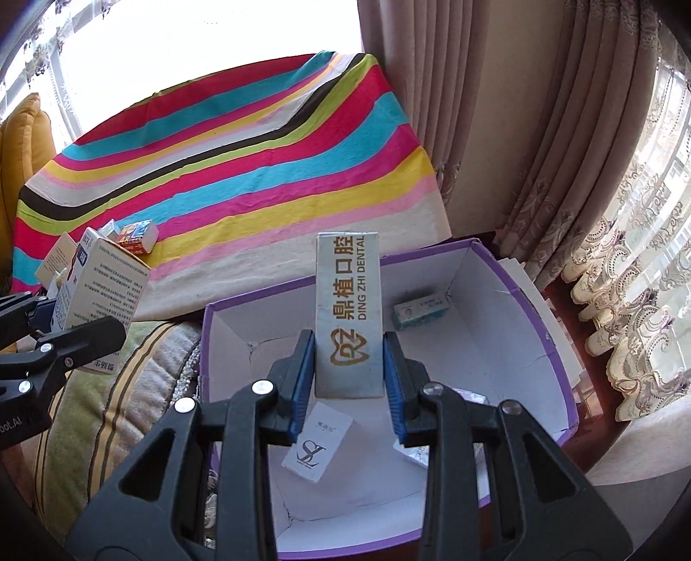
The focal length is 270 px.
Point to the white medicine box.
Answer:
[101,294]

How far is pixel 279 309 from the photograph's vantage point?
10.48 inches

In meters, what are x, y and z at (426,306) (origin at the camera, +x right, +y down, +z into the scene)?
(0.094, 0.047, 0.313)

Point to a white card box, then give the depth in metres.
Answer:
[317,446], 0.216 metres

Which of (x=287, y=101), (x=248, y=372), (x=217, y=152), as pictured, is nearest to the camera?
(x=248, y=372)

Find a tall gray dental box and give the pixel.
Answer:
(349,314)

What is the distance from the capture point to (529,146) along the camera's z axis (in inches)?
26.19

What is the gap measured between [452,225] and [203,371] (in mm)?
905

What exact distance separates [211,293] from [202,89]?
1.937 ft

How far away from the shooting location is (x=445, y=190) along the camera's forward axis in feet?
2.351

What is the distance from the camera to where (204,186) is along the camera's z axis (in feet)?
1.183

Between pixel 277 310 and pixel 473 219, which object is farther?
pixel 473 219

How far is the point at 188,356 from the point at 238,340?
0.264ft

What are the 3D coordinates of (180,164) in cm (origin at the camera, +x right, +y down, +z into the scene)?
(-33.9, -20.8, 42.3)

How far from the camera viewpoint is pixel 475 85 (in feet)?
1.505

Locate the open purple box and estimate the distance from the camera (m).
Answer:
(496, 331), 0.269 m

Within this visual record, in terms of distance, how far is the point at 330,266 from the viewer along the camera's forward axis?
12.1 centimetres

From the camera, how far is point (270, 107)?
52.3 cm

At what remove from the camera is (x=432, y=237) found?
28.1cm

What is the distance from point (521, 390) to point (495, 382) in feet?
0.147

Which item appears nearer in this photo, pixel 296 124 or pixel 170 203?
pixel 170 203
